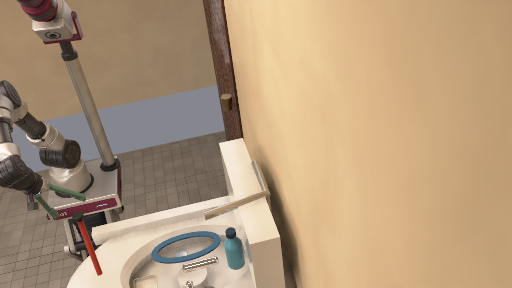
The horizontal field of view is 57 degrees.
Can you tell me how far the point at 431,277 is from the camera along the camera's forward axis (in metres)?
0.617

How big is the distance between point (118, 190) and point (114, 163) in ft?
0.506

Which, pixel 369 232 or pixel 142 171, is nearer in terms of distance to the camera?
pixel 369 232

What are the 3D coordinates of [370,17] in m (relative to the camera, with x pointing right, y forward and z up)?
(0.151, 0.626, 0.166)

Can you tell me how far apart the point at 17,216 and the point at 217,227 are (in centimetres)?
221.4

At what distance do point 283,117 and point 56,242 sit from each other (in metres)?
2.554

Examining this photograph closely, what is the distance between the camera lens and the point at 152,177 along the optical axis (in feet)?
12.347

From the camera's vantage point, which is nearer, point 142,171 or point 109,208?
point 109,208

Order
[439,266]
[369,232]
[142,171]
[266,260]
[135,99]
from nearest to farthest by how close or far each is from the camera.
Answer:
1. [439,266]
2. [369,232]
3. [266,260]
4. [142,171]
5. [135,99]

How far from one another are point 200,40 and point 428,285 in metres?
4.168

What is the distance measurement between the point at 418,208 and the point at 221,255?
4.999ft

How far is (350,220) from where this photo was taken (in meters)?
0.919

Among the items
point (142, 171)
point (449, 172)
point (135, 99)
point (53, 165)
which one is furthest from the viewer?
point (135, 99)

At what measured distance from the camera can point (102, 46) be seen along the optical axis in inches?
172.07

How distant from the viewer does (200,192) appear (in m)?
3.561

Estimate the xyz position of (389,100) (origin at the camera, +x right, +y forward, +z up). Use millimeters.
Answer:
(175, 625, 57)

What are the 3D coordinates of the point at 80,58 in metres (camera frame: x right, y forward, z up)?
(-1.618, 4.386, 0.788)

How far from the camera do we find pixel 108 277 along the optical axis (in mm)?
1866

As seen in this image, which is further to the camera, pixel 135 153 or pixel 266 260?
pixel 135 153

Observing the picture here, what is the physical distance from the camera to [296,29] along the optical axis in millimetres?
999

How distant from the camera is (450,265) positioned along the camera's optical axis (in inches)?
22.02

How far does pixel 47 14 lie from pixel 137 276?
42.76 inches

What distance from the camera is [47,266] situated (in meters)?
3.126
